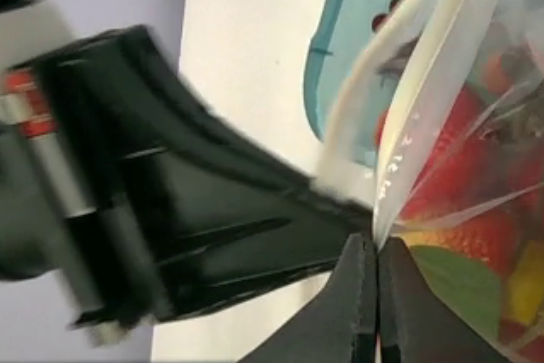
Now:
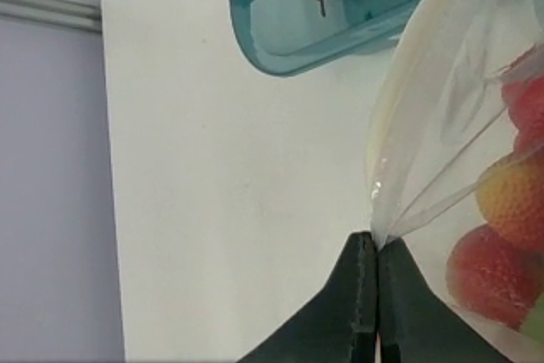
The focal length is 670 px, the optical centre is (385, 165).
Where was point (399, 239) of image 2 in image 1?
on the gripper
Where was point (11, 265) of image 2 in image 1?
hidden
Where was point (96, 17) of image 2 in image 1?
out of view
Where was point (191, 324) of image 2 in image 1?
hidden
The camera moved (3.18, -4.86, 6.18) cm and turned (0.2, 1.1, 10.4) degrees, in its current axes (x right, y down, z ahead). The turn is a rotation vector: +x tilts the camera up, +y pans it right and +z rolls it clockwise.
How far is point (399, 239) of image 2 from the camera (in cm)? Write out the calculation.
Match in image 1: it moves with the camera, so can't triangulate
Depth by eye ≈ 14.1 cm
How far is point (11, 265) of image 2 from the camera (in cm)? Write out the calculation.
Match in image 1: hidden, so can't triangulate
Depth by eye ≈ 80.1 cm
